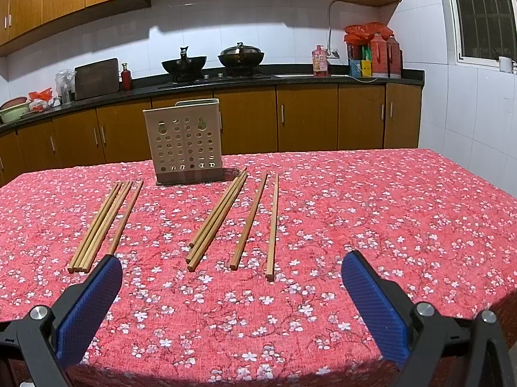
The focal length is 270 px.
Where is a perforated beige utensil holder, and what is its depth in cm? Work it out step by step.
Pixel: (184, 134)
Edge pixels: (180, 101), (186, 183)
Size in pixels = sqrt((186 - 180)^2 + (183 - 101)^2) = 82 px
Actual size: about 15.0 cm
Distance = focal length * actual size / size in pixels = 270 * 15.0 / 82 = 49.4 cm
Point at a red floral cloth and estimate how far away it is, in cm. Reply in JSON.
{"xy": [212, 336], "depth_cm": 19.0}
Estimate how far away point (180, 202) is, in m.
0.416
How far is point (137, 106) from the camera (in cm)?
150.5
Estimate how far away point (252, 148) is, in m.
1.660
